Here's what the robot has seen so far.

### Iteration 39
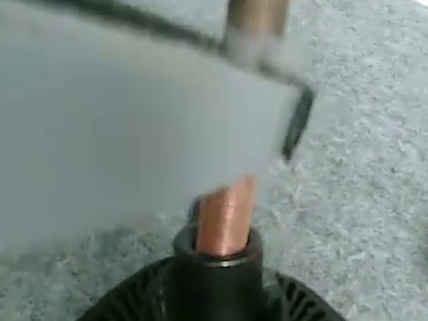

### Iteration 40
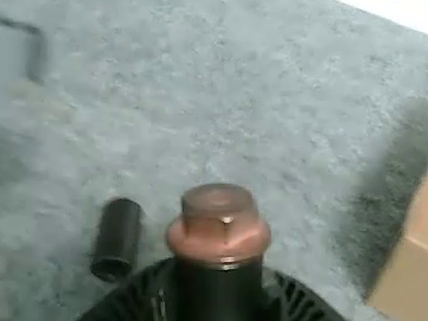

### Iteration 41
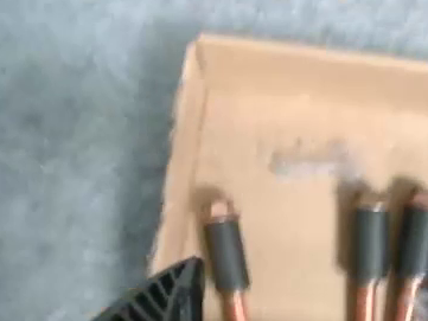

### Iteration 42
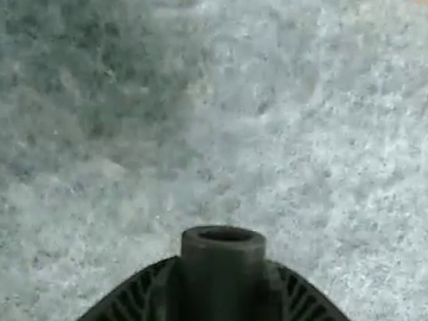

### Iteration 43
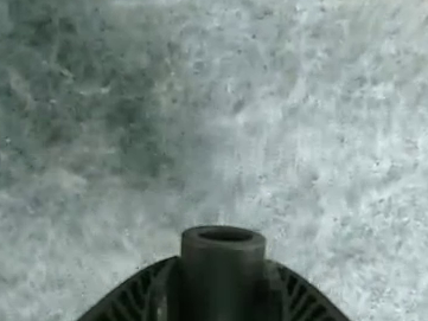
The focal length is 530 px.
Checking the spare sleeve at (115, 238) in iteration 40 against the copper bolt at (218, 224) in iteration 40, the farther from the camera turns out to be the spare sleeve.
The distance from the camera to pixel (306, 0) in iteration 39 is forty-two centimetres.
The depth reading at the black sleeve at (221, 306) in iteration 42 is eleven centimetres.
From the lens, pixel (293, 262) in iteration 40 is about twenty-four centimetres away.
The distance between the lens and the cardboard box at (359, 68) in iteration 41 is twenty-three centimetres.
